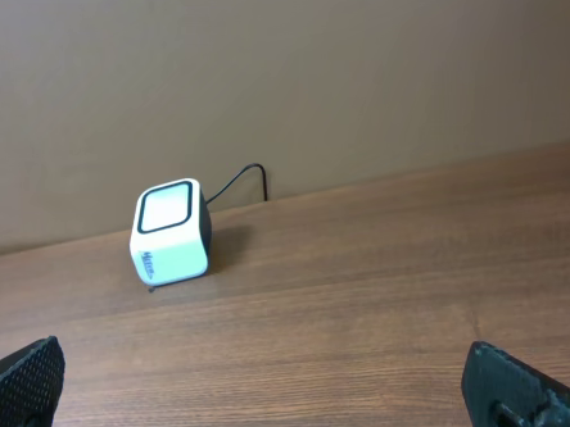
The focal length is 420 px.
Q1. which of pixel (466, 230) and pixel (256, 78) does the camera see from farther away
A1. pixel (256, 78)

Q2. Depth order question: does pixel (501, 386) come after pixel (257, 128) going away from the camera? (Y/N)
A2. N.

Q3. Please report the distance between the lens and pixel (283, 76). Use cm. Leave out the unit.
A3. 56.4

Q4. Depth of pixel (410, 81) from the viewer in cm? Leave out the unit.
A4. 55.6

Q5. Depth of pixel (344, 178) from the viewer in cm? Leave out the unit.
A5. 63.1

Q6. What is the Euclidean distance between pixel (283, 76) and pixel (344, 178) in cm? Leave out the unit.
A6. 17.6

